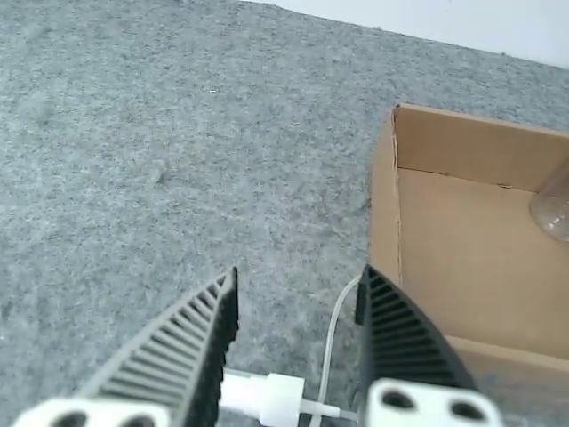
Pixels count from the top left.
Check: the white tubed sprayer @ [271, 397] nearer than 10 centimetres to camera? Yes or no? No.
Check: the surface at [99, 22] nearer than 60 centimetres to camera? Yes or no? Yes.
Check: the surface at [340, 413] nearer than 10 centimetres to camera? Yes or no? No.
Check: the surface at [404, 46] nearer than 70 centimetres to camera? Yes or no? Yes.
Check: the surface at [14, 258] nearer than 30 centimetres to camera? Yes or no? Yes.
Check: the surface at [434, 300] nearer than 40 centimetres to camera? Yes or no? Yes.
